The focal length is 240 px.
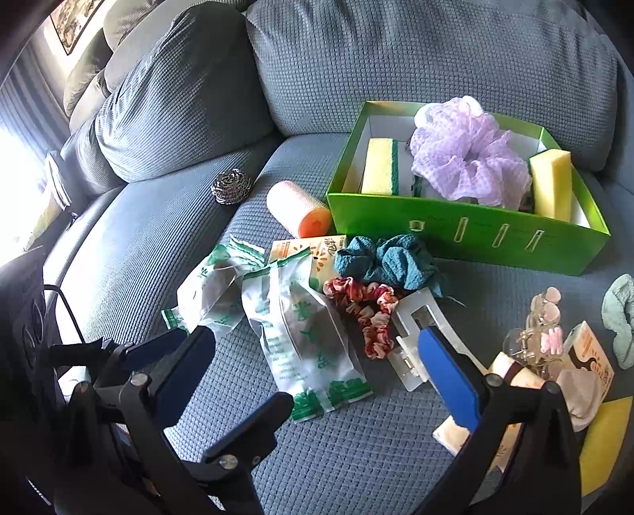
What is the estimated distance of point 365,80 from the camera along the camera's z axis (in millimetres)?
251

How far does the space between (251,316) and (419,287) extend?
12.6 centimetres

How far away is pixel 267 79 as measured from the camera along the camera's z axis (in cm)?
30.6

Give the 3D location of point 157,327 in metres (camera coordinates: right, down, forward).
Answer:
(-0.205, 0.085, 0.252)

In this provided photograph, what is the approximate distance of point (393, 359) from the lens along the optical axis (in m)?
0.162

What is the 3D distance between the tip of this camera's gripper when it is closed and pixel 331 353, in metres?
0.031

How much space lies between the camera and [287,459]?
0.140 m

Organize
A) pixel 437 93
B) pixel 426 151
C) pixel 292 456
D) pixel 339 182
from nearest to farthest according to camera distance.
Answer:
1. pixel 292 456
2. pixel 426 151
3. pixel 339 182
4. pixel 437 93

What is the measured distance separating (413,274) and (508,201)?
0.337ft

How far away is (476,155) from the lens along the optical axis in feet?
0.524

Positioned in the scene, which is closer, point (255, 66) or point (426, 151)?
point (426, 151)

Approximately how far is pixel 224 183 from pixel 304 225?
177 mm

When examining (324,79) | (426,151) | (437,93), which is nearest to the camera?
(426,151)

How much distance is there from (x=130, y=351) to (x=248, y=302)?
10.1 centimetres

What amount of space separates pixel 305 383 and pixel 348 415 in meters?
0.040

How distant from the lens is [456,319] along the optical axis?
0.554 feet

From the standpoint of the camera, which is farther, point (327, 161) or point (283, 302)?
point (327, 161)

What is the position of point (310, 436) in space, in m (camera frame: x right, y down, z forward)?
(-0.007, 0.131, 0.147)

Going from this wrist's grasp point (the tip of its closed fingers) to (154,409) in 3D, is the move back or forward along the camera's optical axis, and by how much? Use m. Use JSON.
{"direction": "back", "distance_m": 0.075}

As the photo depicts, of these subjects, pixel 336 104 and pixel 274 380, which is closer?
pixel 274 380

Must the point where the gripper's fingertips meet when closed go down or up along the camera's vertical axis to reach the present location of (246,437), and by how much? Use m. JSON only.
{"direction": "down", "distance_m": 0.035}

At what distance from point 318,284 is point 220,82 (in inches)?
15.08

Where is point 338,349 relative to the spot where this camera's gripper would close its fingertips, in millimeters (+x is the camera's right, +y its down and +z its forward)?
(11, 20, 20)

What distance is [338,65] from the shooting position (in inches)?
9.59

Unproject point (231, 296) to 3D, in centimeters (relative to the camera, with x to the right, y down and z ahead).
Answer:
(-7.4, 3.1, 19.5)

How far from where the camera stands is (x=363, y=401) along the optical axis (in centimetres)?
15.5

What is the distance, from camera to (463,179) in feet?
0.482
